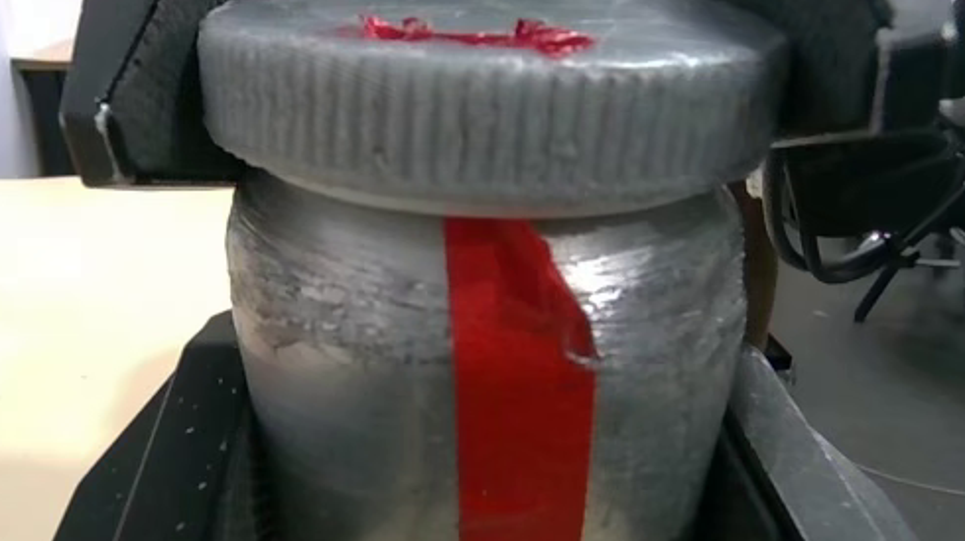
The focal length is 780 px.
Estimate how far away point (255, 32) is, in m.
0.057
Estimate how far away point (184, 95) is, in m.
0.068
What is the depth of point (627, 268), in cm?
5.7
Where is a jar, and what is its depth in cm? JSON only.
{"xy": [485, 449], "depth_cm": 5.8}
